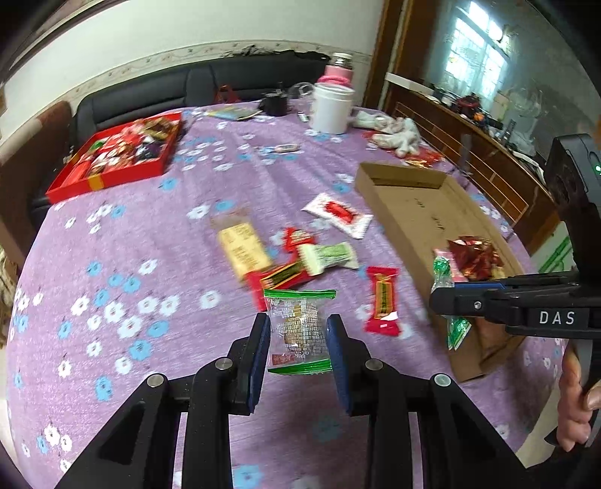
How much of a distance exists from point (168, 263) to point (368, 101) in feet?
5.851

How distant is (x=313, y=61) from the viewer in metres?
1.111

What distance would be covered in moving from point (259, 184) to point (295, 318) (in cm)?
23.0

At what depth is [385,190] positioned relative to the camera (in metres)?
0.328

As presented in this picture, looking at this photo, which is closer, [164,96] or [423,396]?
[423,396]

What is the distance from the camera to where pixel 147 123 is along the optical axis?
35.4cm

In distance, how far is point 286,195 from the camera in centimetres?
29.2

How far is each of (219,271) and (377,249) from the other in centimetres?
17.2

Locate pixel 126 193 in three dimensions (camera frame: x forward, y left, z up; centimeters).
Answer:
(26.9, 25.9, 9.9)

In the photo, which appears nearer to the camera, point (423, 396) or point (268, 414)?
point (423, 396)

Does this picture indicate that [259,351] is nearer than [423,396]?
No

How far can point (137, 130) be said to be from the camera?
0.372 metres

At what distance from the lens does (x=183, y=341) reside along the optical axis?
0.169 meters

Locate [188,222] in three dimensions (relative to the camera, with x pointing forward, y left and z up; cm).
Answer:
(24.9, 12.9, 4.3)

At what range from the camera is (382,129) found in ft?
1.544

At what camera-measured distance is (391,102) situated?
115.1 centimetres

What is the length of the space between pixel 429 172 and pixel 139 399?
17.67 inches
